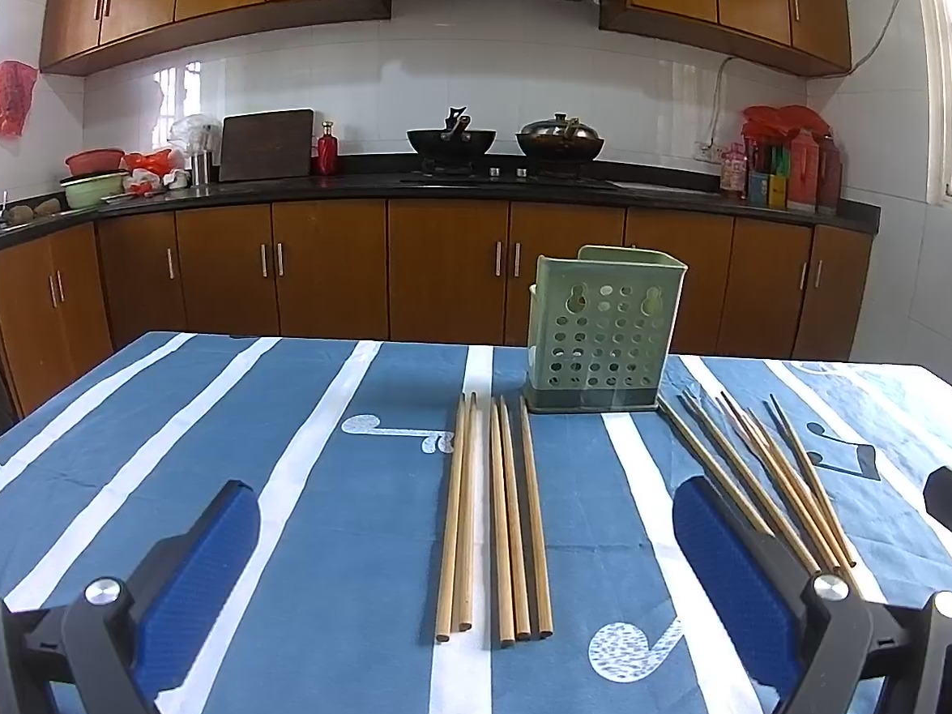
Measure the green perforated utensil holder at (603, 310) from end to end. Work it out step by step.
Physical size ≈ 15.1 cm
Opposite edges: (600, 411), (610, 247)
Apparent size = √((610 − 600)² + (411 − 247)²) = 164 px
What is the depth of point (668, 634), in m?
0.21
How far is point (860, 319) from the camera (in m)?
1.59
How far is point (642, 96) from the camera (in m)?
1.82
